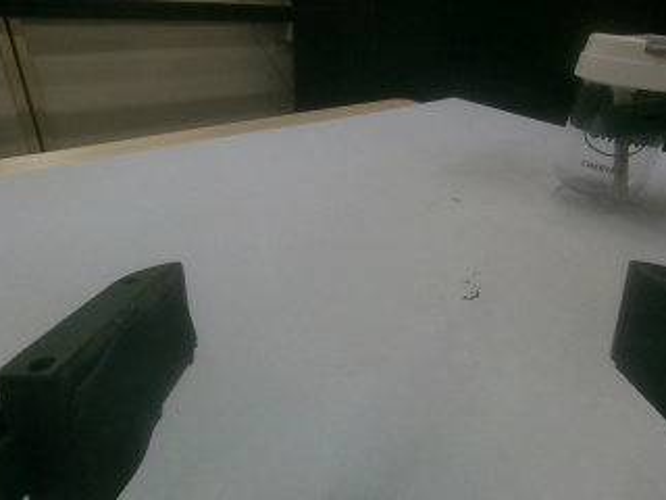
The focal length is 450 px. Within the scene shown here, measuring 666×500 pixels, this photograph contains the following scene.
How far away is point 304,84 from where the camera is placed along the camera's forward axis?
167.8 cm

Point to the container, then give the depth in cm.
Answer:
(633, 103), 29.8 cm

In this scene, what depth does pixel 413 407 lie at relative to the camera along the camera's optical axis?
0.583 feet

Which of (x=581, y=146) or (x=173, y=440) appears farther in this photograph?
(x=581, y=146)

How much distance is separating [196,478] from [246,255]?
0.458ft

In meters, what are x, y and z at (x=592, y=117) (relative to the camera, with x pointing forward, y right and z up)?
(0.319, 0.190, 0.097)

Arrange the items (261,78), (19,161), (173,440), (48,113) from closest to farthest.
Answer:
1. (173,440)
2. (19,161)
3. (48,113)
4. (261,78)

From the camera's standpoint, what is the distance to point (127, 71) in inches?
55.24

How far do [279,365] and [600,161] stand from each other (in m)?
0.283

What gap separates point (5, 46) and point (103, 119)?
11.83 inches

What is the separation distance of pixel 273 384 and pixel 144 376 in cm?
11.6

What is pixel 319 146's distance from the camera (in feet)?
1.466

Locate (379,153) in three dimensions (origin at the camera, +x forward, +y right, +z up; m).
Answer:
(0.443, 0.047, 0.095)

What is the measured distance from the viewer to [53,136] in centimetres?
133.9

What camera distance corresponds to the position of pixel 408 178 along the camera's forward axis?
1.280ft

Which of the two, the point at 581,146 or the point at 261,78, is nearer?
the point at 581,146

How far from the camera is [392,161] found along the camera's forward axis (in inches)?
16.75

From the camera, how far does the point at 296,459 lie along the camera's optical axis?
0.157m
